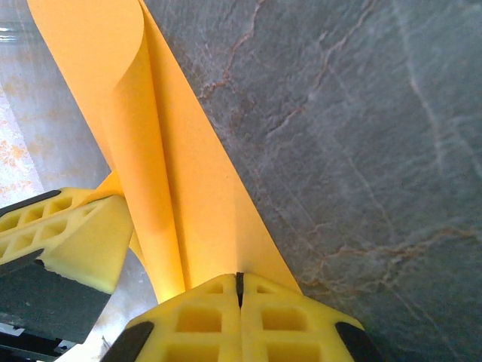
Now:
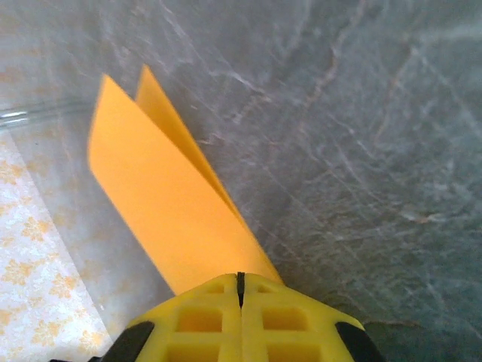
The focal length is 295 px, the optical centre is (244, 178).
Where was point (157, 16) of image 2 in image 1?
out of view
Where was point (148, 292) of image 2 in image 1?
[92, 172]
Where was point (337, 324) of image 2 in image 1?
on the gripper
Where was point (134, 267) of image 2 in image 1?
[80, 146]
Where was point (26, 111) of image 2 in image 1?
out of view
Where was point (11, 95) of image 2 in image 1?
out of view
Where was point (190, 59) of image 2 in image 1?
out of view
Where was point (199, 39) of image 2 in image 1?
out of view
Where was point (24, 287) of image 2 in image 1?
out of view
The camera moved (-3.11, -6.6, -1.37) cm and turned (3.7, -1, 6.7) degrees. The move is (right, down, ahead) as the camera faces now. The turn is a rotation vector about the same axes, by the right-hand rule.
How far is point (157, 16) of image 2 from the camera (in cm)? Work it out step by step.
Same point in image 1: out of view, so can't triangulate
Estimated depth ≈ 9.2 cm
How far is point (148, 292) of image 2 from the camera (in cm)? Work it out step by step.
Same point in image 1: (92, 172)
Lens distortion: small
Corrected for the turn = (92, 172) rotated by (-3.7, 1, -6.7) degrees = (99, 208)
Parallax in y = 208 - 292 = -84 px
Pixels from centre = 208 - 178 = 30 px
Depth = (focal length × move down - pixels from centre × move ahead) / parallax = (295 × (-6.6) - 30 × (-1.37)) / (-84) = (-1947 - (-41.1)) / (-84) = -1905.9 / (-84) = 22.7 cm
